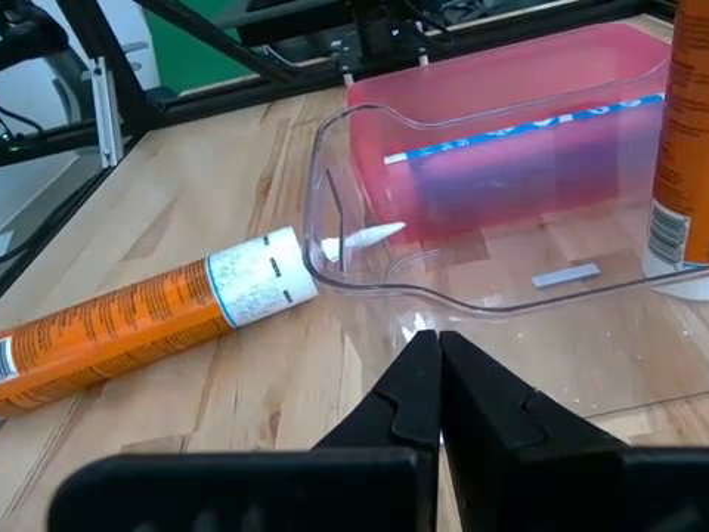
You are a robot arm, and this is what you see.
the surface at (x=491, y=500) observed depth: 7 centimetres
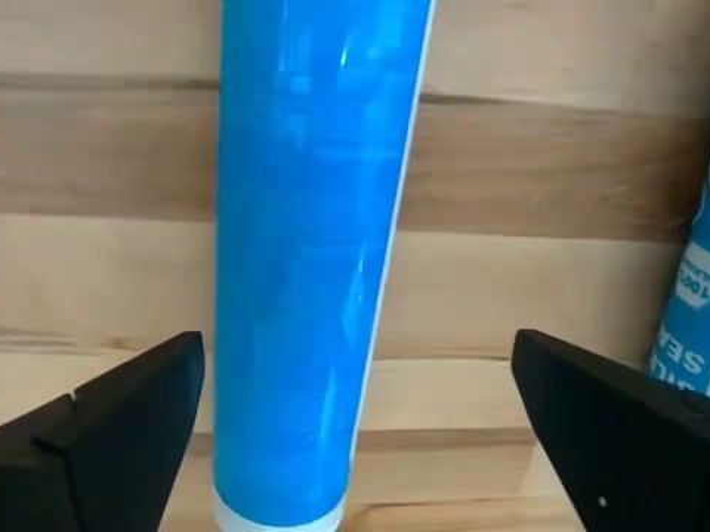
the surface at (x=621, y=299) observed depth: 19 centimetres
